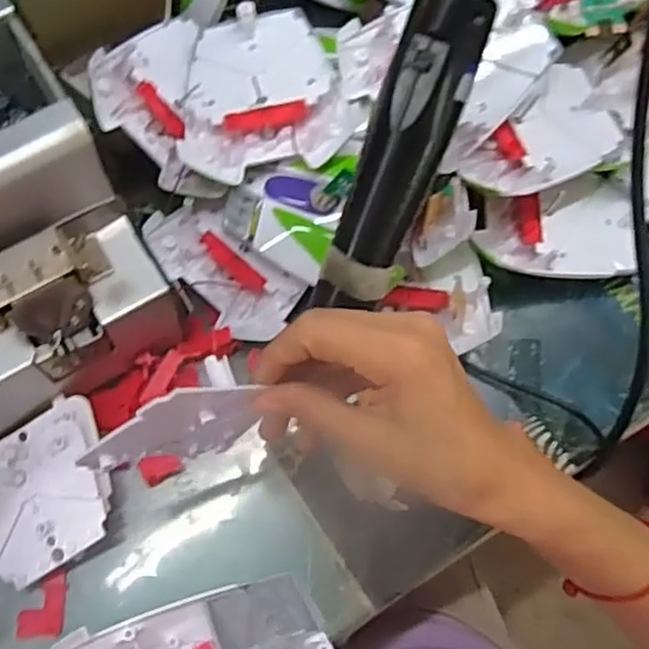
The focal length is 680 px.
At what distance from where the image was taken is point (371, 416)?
276 mm

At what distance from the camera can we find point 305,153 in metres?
0.389

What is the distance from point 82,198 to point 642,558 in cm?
30.4

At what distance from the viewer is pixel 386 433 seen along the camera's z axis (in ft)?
0.902

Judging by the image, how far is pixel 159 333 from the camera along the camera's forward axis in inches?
15.08

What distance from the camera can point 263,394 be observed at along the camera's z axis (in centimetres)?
28.3

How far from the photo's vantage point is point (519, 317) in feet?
1.432

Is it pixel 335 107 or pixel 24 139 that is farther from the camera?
pixel 335 107

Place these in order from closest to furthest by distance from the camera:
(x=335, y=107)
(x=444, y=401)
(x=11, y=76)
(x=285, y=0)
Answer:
(x=444, y=401) → (x=11, y=76) → (x=335, y=107) → (x=285, y=0)

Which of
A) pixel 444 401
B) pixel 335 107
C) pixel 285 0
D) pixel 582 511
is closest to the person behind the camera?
pixel 444 401

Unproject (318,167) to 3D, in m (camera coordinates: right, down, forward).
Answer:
(-0.005, -0.089, 0.387)

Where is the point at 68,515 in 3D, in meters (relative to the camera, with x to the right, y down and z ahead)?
(-0.136, 0.101, 0.349)

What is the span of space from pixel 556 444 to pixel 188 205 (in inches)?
10.11

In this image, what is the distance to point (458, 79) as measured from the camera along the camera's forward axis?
308mm

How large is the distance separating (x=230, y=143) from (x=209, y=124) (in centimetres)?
1.7

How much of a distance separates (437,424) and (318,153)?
18.8 cm

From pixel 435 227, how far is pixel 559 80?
0.123 metres

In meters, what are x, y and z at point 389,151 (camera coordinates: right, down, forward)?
(0.029, -0.082, 0.326)

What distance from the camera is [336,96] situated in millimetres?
395

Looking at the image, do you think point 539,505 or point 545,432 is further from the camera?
point 545,432

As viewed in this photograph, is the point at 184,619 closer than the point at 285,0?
Yes

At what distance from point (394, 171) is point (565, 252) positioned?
149 mm

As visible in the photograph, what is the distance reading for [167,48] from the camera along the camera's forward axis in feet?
1.330
